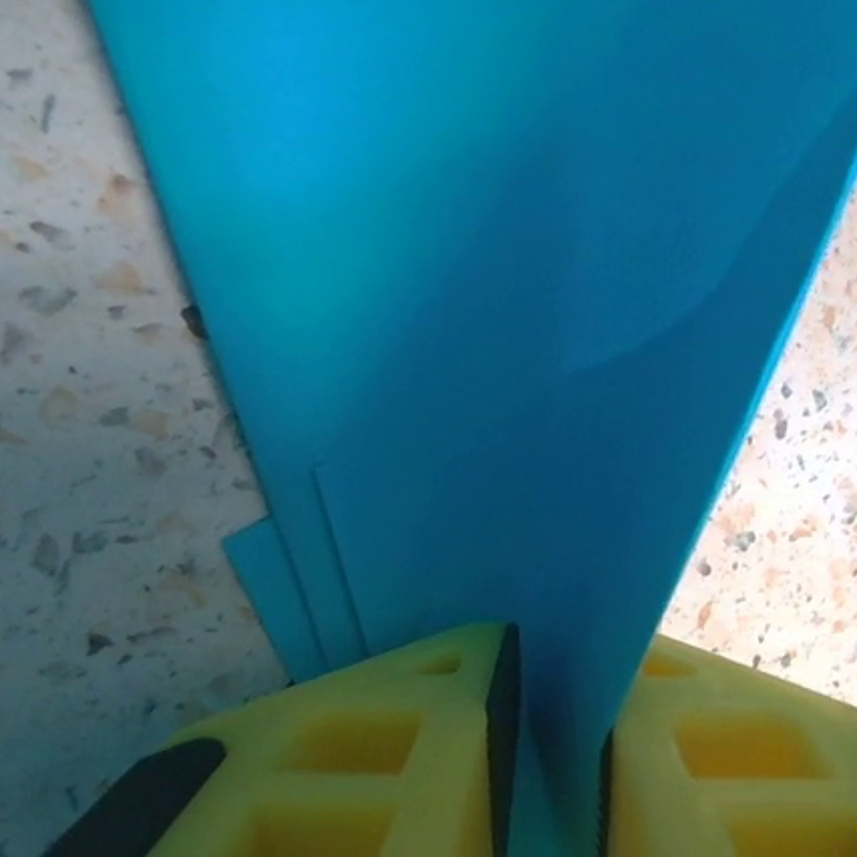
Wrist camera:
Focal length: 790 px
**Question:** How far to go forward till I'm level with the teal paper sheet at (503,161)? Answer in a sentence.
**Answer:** The forward distance from the fingertips along the gripper's axis to the teal paper sheet at (503,161) is 0.027 m.

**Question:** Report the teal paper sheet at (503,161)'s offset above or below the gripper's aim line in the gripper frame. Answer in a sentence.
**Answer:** For the arm to point straight at the teal paper sheet at (503,161), its up/down shift in the end effector's frame is 0.053 m up.

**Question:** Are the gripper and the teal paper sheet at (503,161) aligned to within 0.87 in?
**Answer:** No.

